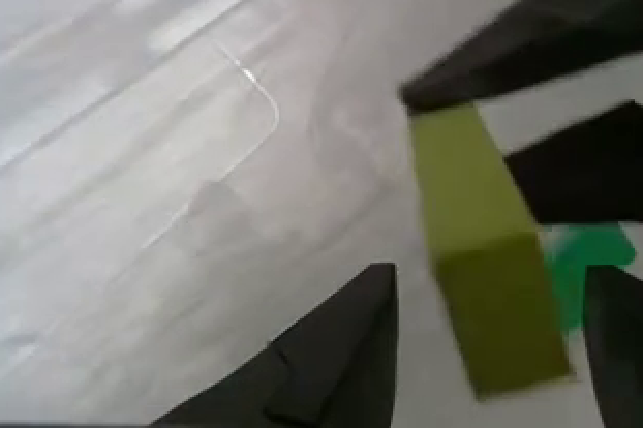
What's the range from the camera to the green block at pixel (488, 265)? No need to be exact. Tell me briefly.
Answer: Roughly 0.09 m.
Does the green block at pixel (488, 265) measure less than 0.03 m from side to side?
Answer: yes
